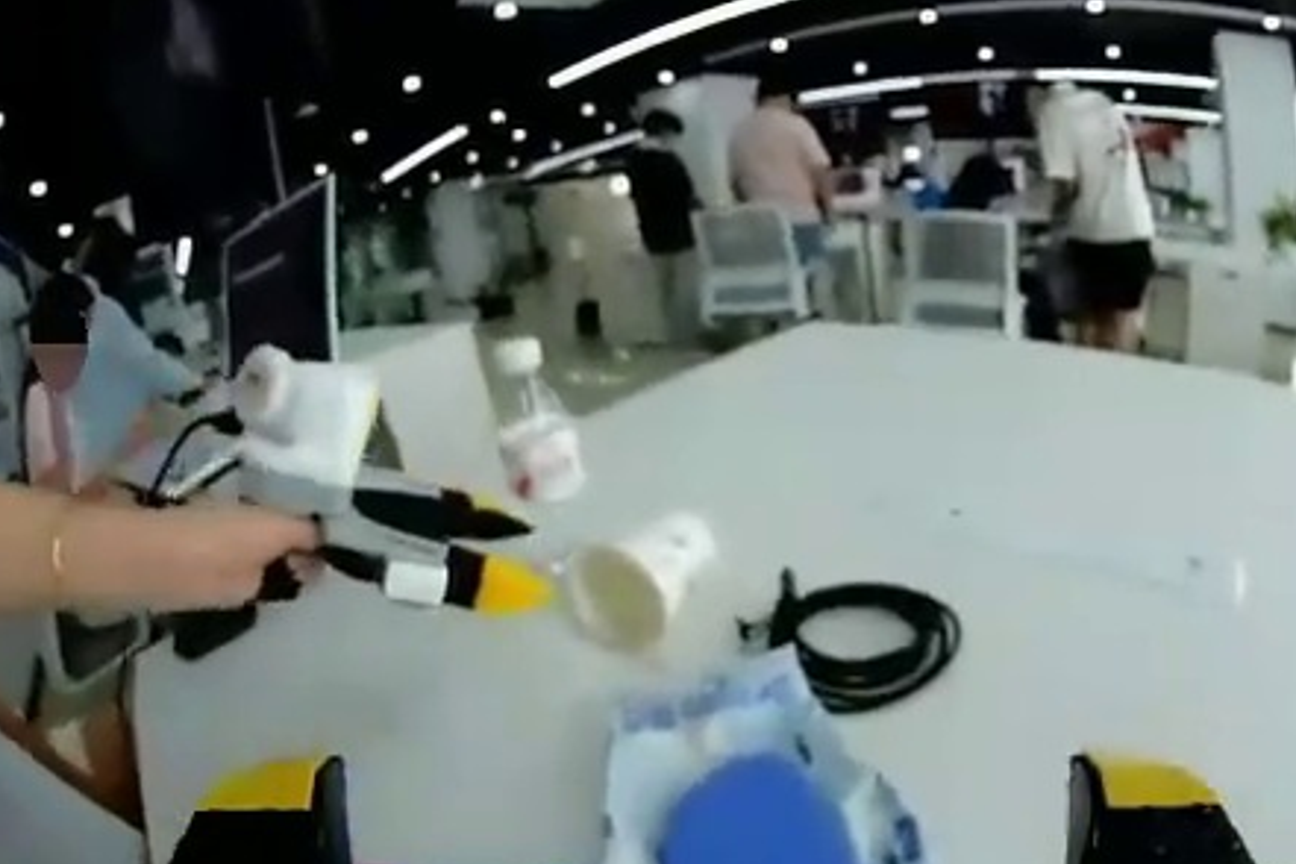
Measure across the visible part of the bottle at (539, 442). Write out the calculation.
Real size ≈ 11.6 cm
Edge pixels: (521, 340), (550, 502)
Apparent size = √((550 - 521)² + (502 - 340)²) = 165 px
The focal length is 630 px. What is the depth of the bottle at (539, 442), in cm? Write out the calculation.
Distance = focal length · real size / apparent size = 630 · 11.6 / 165 = 44.3 cm
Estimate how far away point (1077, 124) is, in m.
1.783
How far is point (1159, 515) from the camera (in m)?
0.400
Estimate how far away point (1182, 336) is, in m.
2.127
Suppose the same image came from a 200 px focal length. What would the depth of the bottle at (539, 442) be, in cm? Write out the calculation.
Distance = focal length · real size / apparent size = 200 · 11.6 / 165 = 14.1 cm
